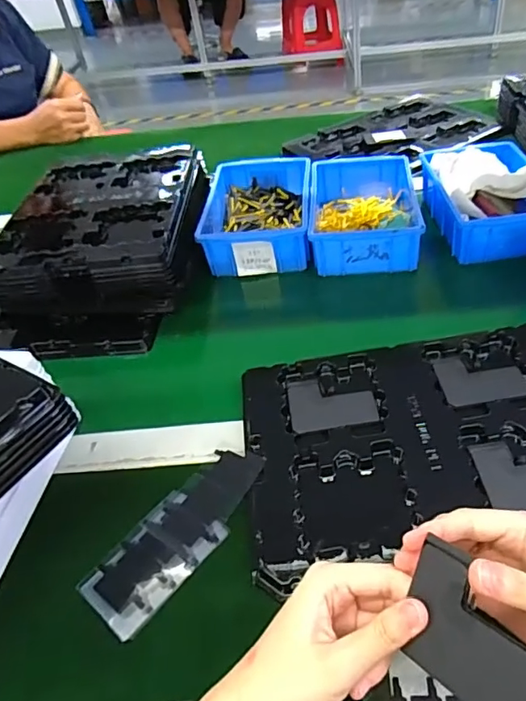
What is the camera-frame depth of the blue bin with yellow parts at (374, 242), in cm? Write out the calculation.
Edges: (366, 157), (366, 274)
Physical size across the line of sight ≈ 15.6 cm
Size in the image = 274 − 157 = 117 px
Focal length ≈ 510 px
Distance from the camera = focal length × physical size ÷ size in the image = 510 × 15.6 ÷ 117 = 68.0 cm
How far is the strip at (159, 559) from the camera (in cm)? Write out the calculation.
Edges: (256, 455), (100, 617)
Physical size across the line of sight ≈ 17.9 cm
Size in the image = √((256 − 100)² + (617 − 455)²) = 225 px
Distance from the camera = focal length × physical size ÷ size in the image = 510 × 17.9 ÷ 225 = 40.6 cm
